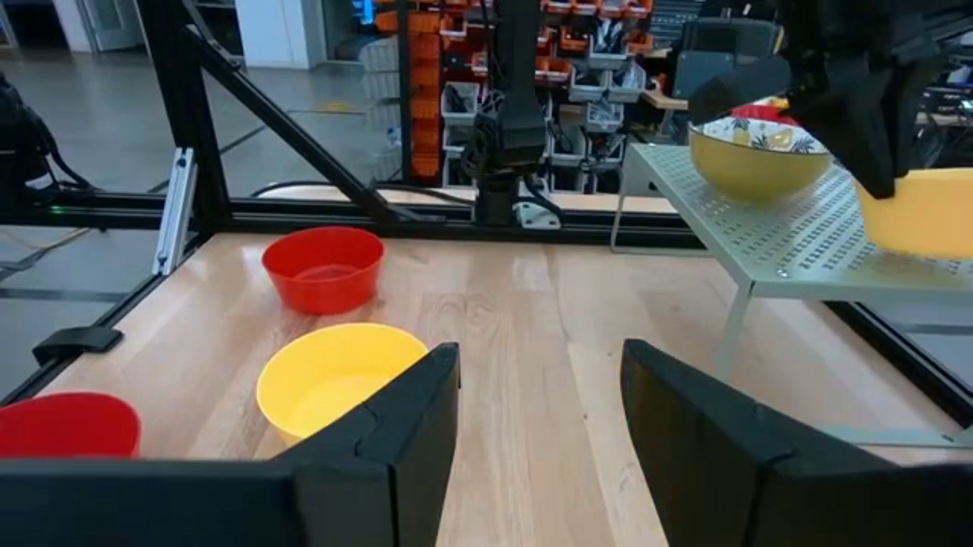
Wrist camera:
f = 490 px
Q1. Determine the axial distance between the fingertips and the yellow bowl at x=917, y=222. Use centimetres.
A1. 20

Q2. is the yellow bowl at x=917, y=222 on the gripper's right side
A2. yes

